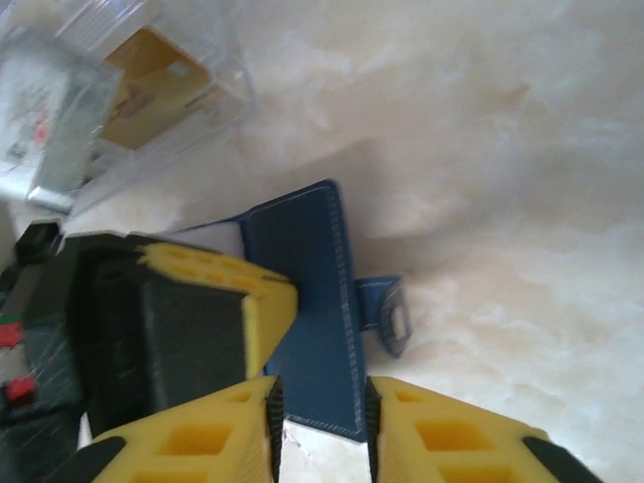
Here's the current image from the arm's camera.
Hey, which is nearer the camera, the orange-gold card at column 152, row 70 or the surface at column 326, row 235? That would be the surface at column 326, row 235.
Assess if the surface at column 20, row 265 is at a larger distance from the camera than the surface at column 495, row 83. no
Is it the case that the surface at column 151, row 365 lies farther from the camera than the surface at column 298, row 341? no
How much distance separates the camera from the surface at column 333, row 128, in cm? About 19.0 centimeters.
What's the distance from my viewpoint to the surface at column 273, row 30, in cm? The depth is 20.3 centimeters.
